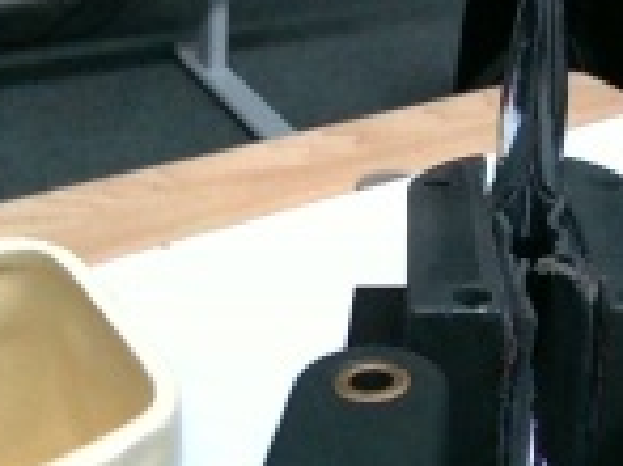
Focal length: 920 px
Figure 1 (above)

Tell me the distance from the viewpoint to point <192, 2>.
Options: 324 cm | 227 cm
227 cm
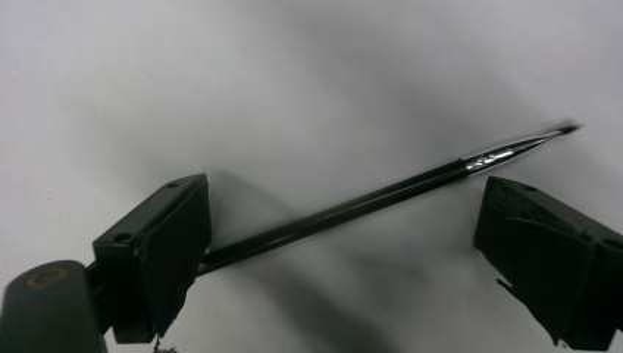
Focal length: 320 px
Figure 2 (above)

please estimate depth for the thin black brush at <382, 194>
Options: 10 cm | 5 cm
10 cm
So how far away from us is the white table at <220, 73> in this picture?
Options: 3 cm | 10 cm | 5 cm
10 cm
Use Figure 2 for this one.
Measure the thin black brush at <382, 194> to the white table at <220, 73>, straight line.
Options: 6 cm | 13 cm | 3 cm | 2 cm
6 cm
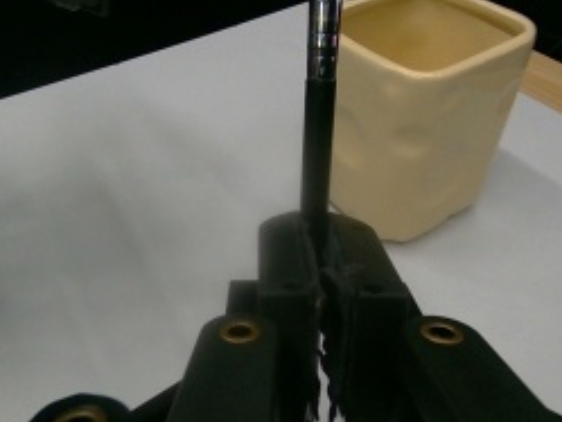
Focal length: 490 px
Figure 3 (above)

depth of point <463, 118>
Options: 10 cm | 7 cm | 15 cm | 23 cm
23 cm
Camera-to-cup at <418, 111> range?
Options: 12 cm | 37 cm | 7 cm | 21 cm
21 cm
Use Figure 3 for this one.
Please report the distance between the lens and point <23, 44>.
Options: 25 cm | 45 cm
45 cm
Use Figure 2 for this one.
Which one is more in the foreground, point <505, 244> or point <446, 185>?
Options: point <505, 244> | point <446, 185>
point <505, 244>
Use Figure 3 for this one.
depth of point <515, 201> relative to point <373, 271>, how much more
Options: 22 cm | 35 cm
22 cm
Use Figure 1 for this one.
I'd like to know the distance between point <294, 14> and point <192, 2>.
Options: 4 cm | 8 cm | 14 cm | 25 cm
25 cm
